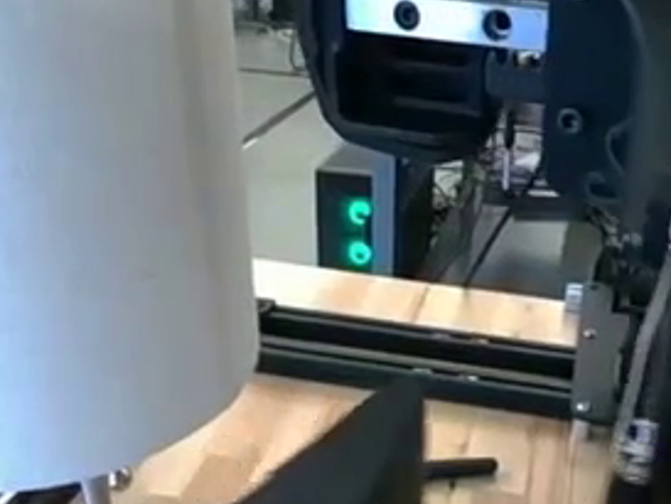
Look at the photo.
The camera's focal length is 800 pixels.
The brush at column 652, row 365 appears at a camera distance of 92mm.
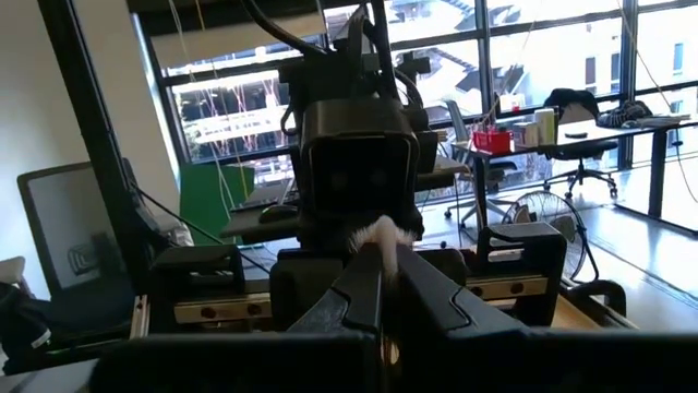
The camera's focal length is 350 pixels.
The spot at pixel column 83, row 290 appears at a camera distance of 1686mm.
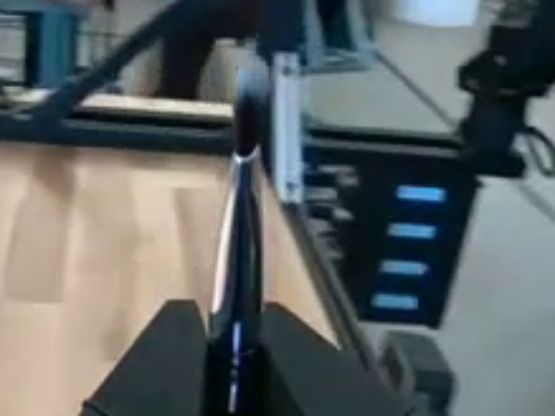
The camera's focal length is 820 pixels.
The spot at pixel column 143, row 216 appears at a camera distance of 683mm.
